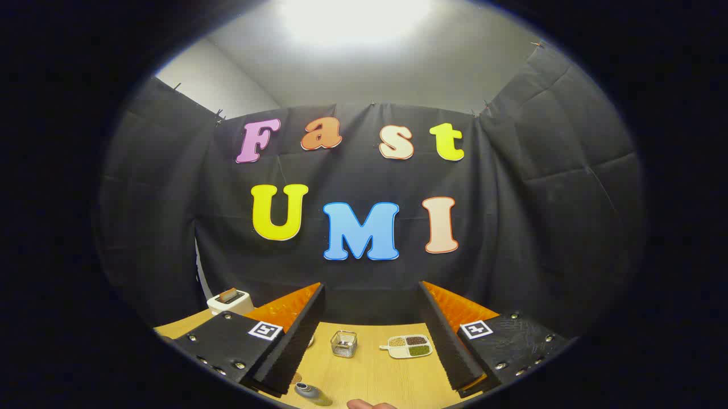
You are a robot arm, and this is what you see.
<question>distance camera the spot at (277, 138)
(1) 47cm (2) 13cm (3) 25cm (4) 87cm</question>
<answer>(4)</answer>
<question>Give me the direct distance from the spot at (277, 138) to the spot at (392, 301).
(1) 111cm (2) 178cm (3) 283cm (4) 70cm</question>
<answer>(1)</answer>
<question>Say the depth of the spot at (370, 180).
(1) 256cm (2) 144cm (3) 455cm (4) 81cm</question>
<answer>(4)</answer>
<question>Tell me the distance from the viewpoint to the spot at (500, 240).
(1) 109cm (2) 67cm</question>
<answer>(2)</answer>
